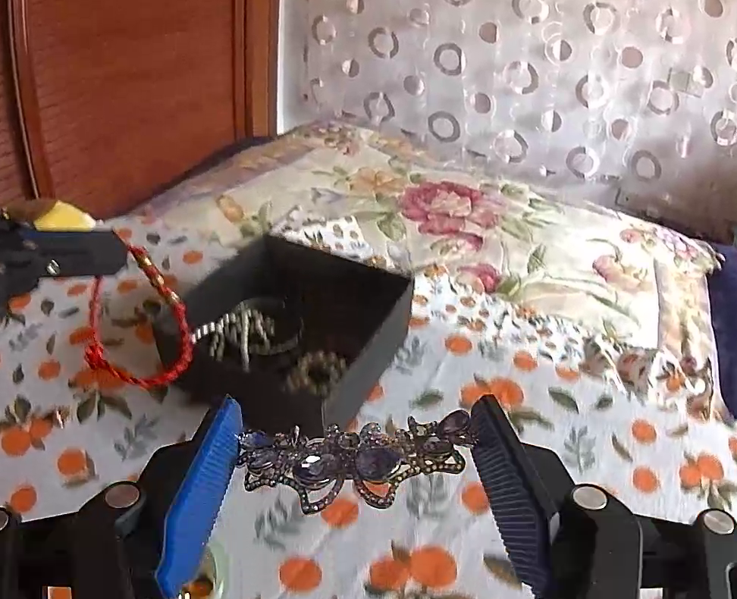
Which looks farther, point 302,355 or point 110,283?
point 110,283

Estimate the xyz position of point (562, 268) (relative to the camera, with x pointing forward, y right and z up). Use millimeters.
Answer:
(960, 425, 65)

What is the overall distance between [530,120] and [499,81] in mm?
219

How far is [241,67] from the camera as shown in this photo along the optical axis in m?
1.24

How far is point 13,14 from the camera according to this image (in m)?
0.56

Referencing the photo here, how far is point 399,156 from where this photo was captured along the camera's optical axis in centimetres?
137.6

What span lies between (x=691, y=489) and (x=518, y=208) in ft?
3.32

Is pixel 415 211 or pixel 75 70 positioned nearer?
pixel 75 70

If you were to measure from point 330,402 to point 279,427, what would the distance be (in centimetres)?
4.3

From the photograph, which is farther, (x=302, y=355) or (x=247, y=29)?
(x=247, y=29)

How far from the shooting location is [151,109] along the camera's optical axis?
1.01m

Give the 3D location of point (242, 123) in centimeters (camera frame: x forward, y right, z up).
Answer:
(134.4, -39.1, 54.7)

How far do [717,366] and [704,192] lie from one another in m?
1.31

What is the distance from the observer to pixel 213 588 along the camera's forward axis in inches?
7.51

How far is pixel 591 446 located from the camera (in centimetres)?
27.5

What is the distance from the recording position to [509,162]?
1991mm

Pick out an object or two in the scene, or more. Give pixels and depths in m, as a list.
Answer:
- wardrobe [93,5]: 0.721 m
- box [374,339]: 0.268 m
- purple jewelled hairpin [355,460]: 0.108 m

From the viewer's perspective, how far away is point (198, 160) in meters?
1.24
